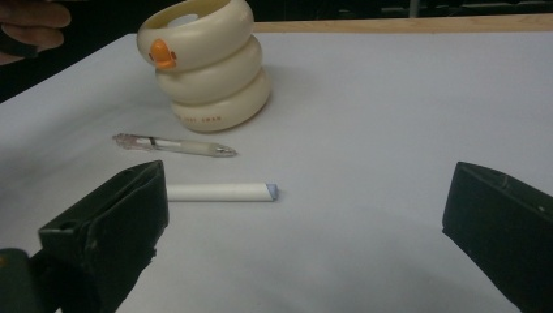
From where the picture was taken, the surface at (425,193) is about 17.9 centimeters away.
From where the picture was taken, the surface at (131,146) is about 29.0 centimeters away.
The camera is separated from the surface at (372,69) by 29.6 centimeters.
Of the surface at (228,245) and the surface at (51,34), the more distant from the viewpoint is the surface at (51,34).
